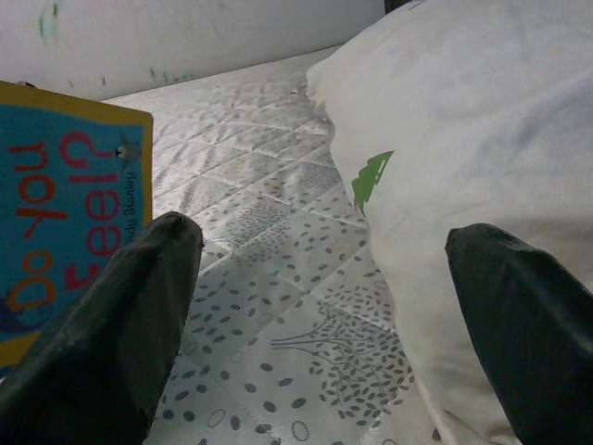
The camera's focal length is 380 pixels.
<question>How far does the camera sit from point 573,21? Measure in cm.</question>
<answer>19.4 cm.</answer>
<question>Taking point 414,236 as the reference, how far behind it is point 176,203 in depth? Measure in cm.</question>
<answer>29.3 cm farther.</answer>
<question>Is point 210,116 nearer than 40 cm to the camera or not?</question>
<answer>Nope</answer>
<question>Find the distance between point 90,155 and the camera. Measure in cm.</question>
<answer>25.8 cm.</answer>
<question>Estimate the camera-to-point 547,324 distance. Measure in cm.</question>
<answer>6.5 cm.</answer>
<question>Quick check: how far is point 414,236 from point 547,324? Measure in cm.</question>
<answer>12.7 cm or so.</answer>
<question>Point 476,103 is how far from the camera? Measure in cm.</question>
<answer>That's 19.8 cm.</answer>
